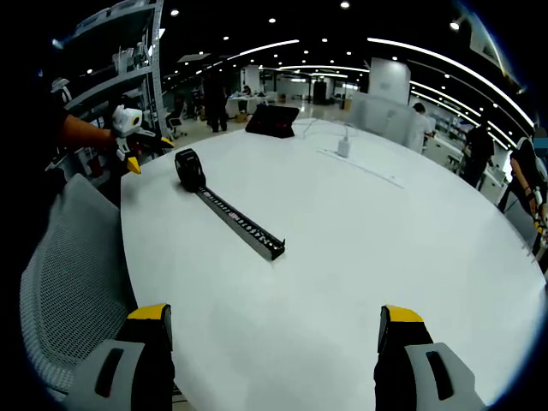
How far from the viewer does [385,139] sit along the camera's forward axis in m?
0.736

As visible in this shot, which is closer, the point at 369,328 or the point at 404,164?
the point at 369,328

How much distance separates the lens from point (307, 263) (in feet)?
0.756

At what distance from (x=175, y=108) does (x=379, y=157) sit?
465.3 cm

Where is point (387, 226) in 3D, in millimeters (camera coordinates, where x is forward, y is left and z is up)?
(280, -199, -14)

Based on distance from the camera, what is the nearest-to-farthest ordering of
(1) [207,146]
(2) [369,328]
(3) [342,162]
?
(2) [369,328]
(3) [342,162]
(1) [207,146]

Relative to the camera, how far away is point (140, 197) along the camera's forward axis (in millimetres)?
364

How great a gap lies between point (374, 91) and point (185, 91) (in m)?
5.087

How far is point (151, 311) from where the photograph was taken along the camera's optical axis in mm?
85

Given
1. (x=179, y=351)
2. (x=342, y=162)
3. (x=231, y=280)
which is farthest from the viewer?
(x=342, y=162)

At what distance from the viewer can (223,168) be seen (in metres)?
0.432

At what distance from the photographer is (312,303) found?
0.188 meters

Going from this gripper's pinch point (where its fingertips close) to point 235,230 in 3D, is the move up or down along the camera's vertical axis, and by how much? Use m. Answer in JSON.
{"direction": "up", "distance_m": 0.043}

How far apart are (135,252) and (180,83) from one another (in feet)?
18.888

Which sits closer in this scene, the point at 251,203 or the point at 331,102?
the point at 251,203

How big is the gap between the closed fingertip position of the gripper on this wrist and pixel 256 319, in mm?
73

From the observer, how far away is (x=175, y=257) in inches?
9.24

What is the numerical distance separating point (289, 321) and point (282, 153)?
1.446 ft

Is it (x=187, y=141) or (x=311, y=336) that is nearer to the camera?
(x=311, y=336)

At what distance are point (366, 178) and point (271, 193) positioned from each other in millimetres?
245

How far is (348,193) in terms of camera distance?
354 mm

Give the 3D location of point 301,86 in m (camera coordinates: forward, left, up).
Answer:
(4.662, -0.831, 4.219)

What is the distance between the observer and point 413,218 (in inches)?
11.63

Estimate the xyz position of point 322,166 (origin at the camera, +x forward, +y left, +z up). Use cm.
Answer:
(44.0, -11.9, 13.3)

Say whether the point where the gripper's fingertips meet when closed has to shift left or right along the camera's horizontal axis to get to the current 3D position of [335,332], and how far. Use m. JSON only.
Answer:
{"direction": "right", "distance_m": 0.060}

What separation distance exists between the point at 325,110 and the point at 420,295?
16.534 ft

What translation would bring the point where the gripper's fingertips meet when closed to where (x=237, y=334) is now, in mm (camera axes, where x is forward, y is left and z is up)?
(35, 44, -60)
